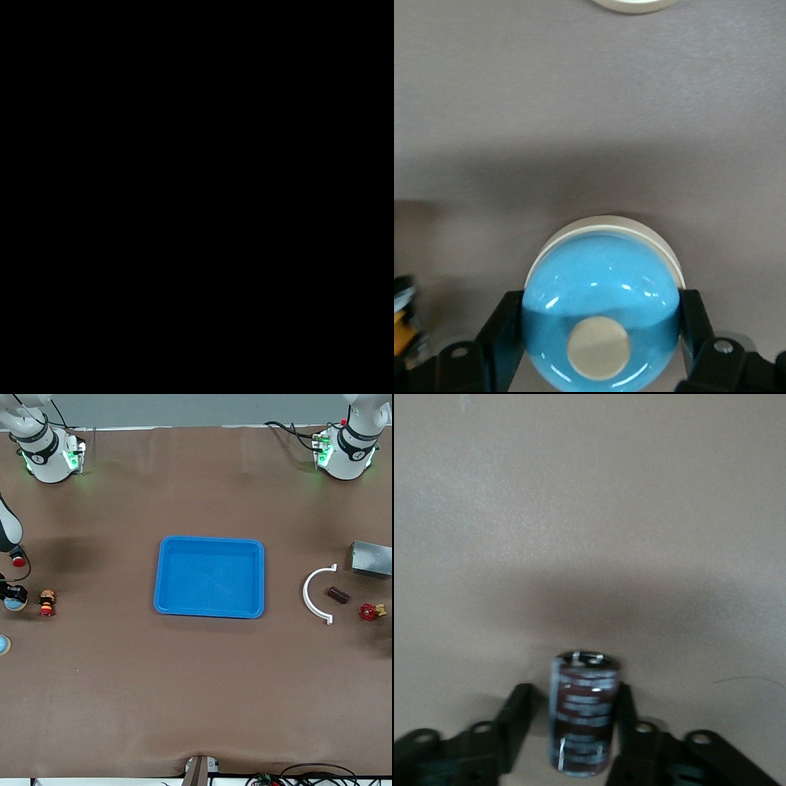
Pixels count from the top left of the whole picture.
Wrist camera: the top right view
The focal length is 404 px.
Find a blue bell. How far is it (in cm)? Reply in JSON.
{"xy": [601, 325], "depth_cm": 12.3}
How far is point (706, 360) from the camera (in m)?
0.107
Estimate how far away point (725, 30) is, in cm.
15.9
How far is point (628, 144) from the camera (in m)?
0.164
